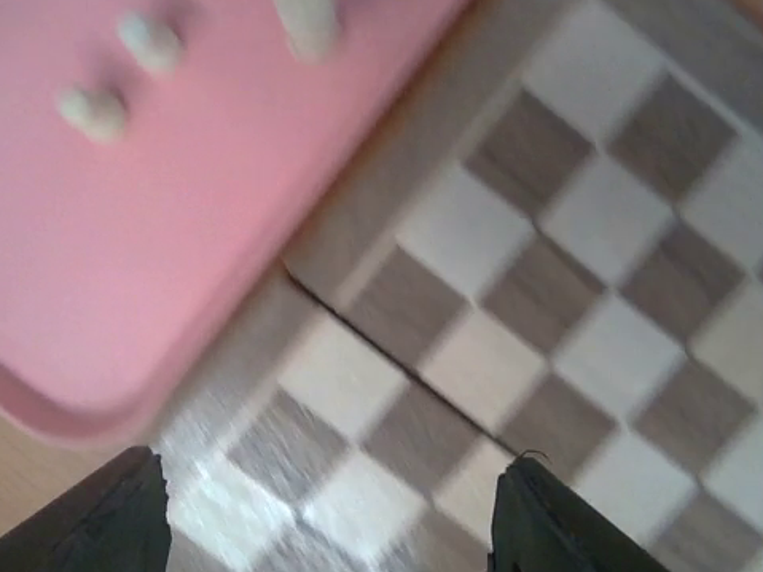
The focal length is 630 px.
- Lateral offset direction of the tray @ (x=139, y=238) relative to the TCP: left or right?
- Left.
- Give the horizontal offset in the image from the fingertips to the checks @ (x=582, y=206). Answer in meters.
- Right: 0.074 meters.
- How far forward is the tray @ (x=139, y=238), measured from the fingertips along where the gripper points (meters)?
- 0.127 meters.
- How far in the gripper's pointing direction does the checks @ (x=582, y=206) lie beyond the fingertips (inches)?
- 4.3 inches.
